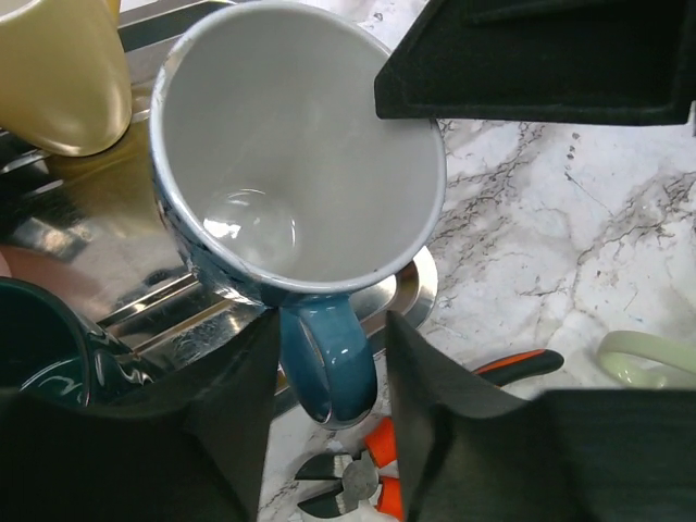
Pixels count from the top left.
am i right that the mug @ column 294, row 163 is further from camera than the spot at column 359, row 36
Yes
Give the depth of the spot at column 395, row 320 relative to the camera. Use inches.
Depth: 5.3 in.
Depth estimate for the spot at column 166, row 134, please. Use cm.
10.3 cm from the camera.
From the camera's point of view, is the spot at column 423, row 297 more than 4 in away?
Yes
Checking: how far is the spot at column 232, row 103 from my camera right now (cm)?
The camera is 13.7 cm from the spot at column 232, row 103.
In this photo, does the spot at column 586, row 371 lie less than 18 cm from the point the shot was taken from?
No
